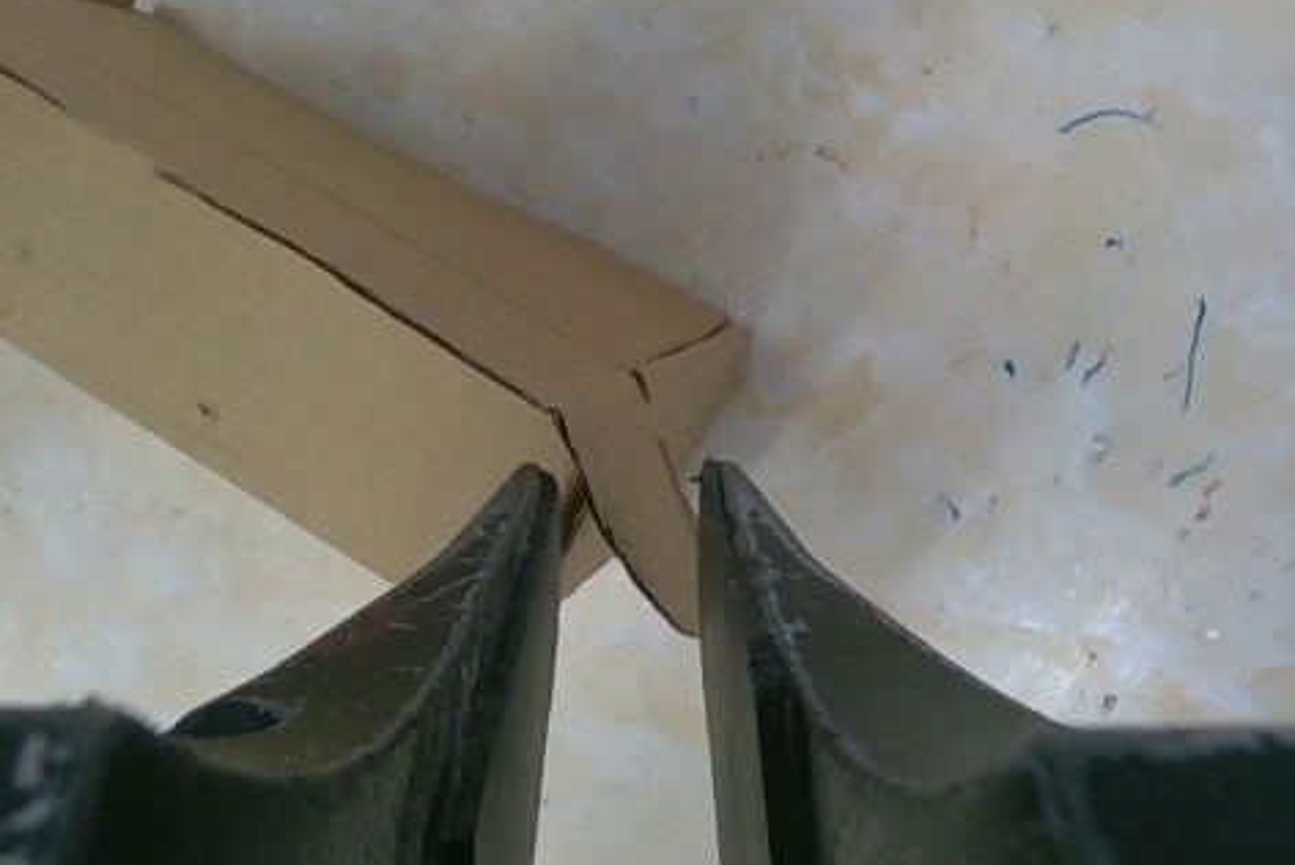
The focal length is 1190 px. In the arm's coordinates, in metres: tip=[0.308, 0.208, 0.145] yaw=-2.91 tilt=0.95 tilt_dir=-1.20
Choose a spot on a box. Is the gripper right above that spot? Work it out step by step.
Box: pixel (355, 330)
Going straight down, the gripper lands at: (657, 477)
Error right in the image ≈ -0.050 m
Error up in the image ≈ 0.021 m
Image right, in the arm's axes = (cos(yaw), sin(yaw)) = (cos(-2.91), sin(-2.91)) = (-0.973, -0.230)
Image up, in the arm's axes = (-sin(yaw), cos(yaw)) = (0.230, -0.973)
Move = error right × image right + error up × image up = -0.050 × (-0.973, -0.230) + 0.021 × (0.230, -0.973) = (0.053, -0.009) m
New position = tip + move = (0.308, 0.208) + (0.053, -0.009) = (0.361, 0.199) m
Distance to move = √(0.053² + (-0.009)²) = 0.054 m
Lined up (within 0.02 m)? 0.054 ≥ 0.02, so no
